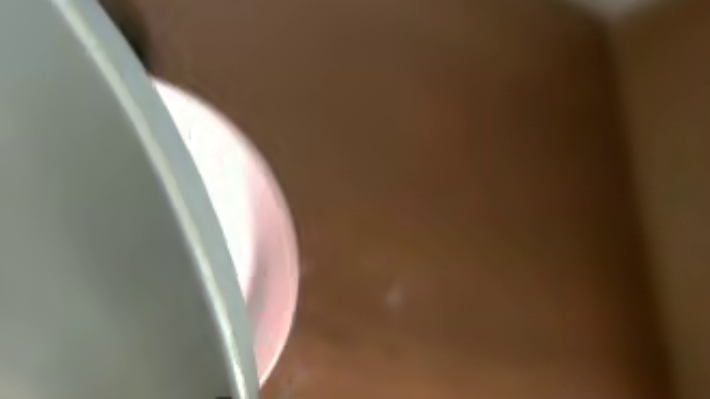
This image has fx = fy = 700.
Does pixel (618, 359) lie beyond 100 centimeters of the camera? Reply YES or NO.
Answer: NO
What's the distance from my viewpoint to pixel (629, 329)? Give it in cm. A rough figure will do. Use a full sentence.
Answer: The camera sees pixel (629, 329) at a depth of 68 centimeters.
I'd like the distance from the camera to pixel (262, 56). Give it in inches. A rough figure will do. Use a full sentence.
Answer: From where the picture was taken, pixel (262, 56) is about 18 inches away.
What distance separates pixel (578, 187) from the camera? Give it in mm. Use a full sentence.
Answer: The camera is separated from pixel (578, 187) by 690 millimeters.
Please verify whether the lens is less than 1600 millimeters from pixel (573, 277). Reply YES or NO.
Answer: YES
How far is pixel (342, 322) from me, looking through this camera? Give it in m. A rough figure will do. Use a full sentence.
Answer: The estimated depth of pixel (342, 322) from the camera is 0.45 meters.
